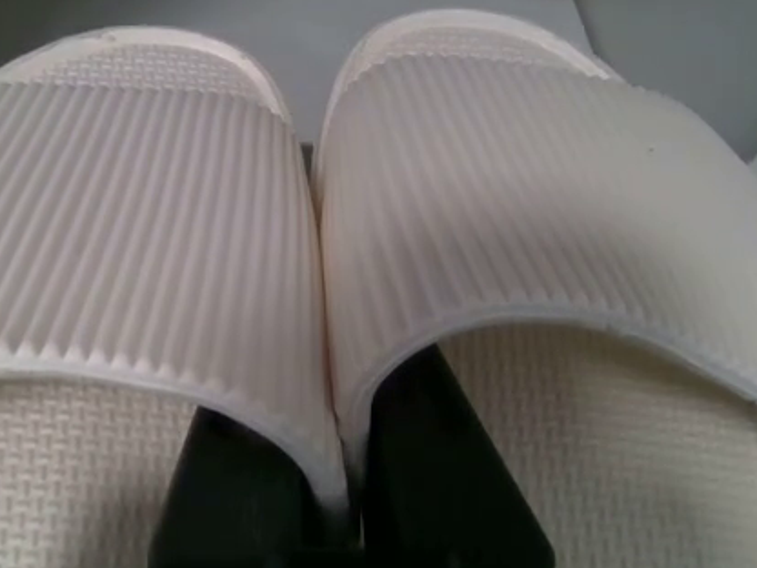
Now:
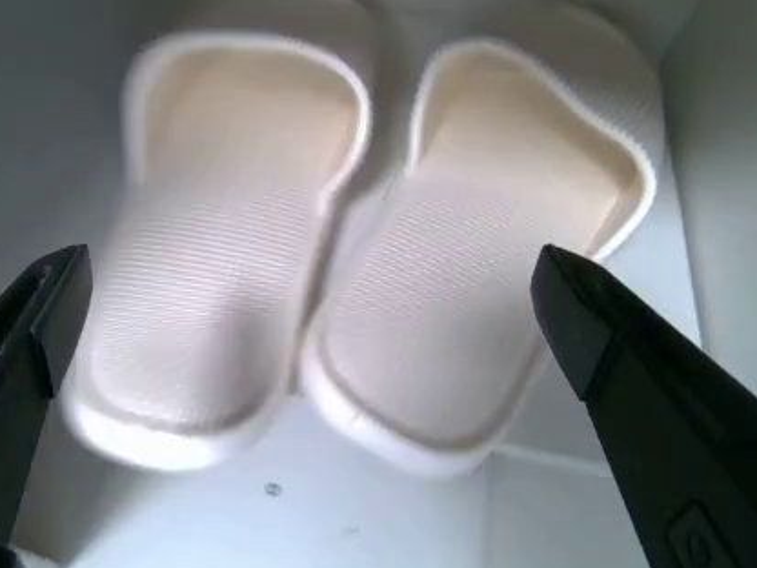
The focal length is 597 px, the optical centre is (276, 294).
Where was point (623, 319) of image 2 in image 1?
on the gripper
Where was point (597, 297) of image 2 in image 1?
on the gripper
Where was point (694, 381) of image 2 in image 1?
on the gripper
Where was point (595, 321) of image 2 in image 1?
on the gripper
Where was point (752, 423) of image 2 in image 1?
on the gripper
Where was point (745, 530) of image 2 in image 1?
on the gripper
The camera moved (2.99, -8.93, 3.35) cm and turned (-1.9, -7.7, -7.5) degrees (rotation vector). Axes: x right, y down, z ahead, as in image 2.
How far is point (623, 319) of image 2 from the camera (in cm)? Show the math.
Match in image 1: it moves with the camera, so can't triangulate
Depth ≈ 9.7 cm
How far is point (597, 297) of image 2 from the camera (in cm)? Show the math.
Match in image 1: it moves with the camera, so can't triangulate
Depth ≈ 10.4 cm
